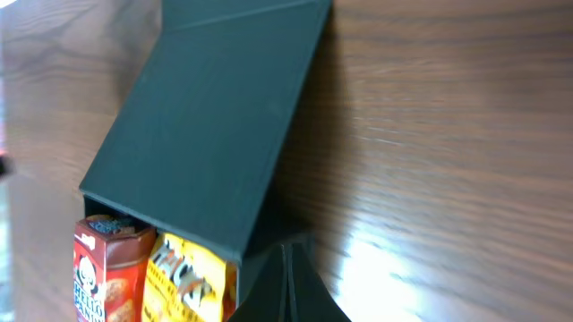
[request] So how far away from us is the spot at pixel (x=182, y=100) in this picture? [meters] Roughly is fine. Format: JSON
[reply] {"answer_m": 0.24}
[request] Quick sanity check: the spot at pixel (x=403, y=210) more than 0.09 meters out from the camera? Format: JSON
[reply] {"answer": true}
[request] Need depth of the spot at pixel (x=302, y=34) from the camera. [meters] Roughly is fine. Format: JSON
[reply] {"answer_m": 0.20}
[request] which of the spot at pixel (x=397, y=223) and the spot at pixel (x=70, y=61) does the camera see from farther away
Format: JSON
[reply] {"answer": "spot at pixel (x=70, y=61)"}
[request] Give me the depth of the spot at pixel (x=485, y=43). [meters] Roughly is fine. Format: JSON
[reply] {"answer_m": 0.15}
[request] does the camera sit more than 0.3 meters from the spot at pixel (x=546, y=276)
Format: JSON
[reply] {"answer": false}
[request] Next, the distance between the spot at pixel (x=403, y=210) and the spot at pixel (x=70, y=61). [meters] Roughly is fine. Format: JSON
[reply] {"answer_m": 0.52}
